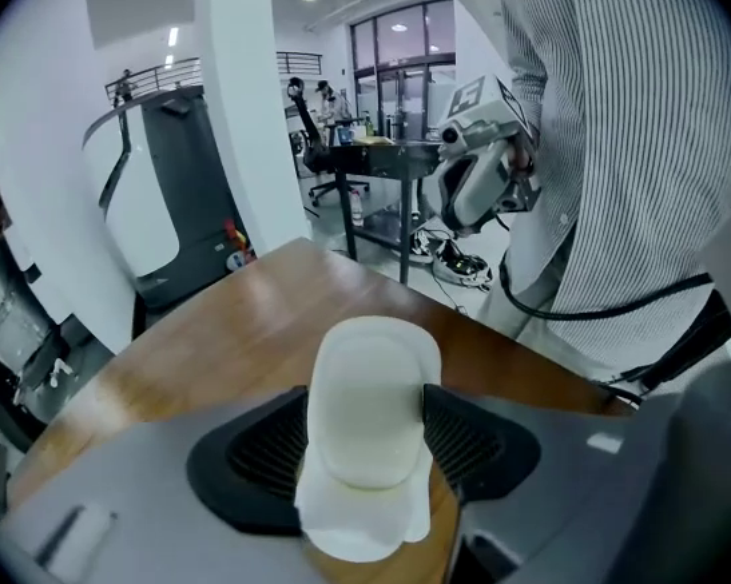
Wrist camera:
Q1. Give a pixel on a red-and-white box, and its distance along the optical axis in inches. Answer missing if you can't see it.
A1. missing

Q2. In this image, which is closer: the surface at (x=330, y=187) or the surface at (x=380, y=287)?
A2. the surface at (x=380, y=287)

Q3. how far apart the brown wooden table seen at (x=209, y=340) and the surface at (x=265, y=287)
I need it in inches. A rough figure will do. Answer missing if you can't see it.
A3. 4 inches

